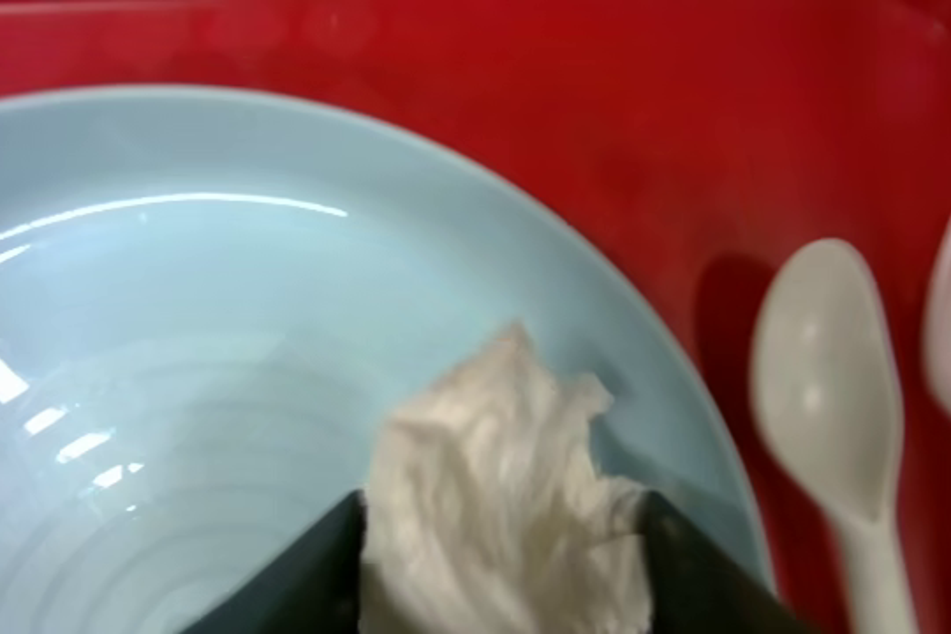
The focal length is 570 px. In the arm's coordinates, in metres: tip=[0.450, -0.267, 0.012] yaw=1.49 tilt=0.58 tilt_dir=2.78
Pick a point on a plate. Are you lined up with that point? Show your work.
Plate: at (238, 261)
Where the gripper would land: (507, 520)
Error right in the picture ≈ -0.046 m
Error up in the picture ≈ 0.042 m
Picture right, in the arm's axes = (cos(yaw), sin(yaw)) = (cos(1.49), sin(1.49)) = (0.081, 0.997)
Picture up, in the arm's axes = (-sin(yaw), cos(yaw)) = (-0.997, 0.081)
Move = error right × picture right + error up × picture up = -0.046 × (0.081, 0.997) + 0.042 × (-0.997, 0.081) = (-0.046, -0.042) m
Goal = tip + move = (0.450, -0.267) + (-0.046, -0.042) = (0.404, -0.309) m
Length of the move = √((-0.046)² + (-0.042)²) = 0.062 m
Lined up (within 0.02 m)? 0.062 ≥ 0.02, so no
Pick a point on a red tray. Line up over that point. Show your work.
Red tray: at (728, 131)
Where the gripper would land: (507, 520)
Error right in the picture ≈ 0.051 m
Error up in the picture ≈ 0.078 m
Picture right, in the arm's axes = (cos(yaw), sin(yaw)) = (cos(1.49), sin(1.49)) = (0.081, 0.997)
Picture up, in the arm's axes = (-sin(yaw), cos(yaw)) = (-0.997, 0.081)
Move = error right × picture right + error up × picture up = 0.051 × (0.081, 0.997) + 0.078 × (-0.997, 0.081) = (-0.074, 0.057) m
Goal = tip + move = (0.450, -0.267) + (-0.074, 0.057) = (0.376, -0.210) m
Length of the move = √((-0.074)² + 0.057²) = 0.093 m
Lined up before the move (within 0.02 m)? 0.093 ≥ 0.02, so no
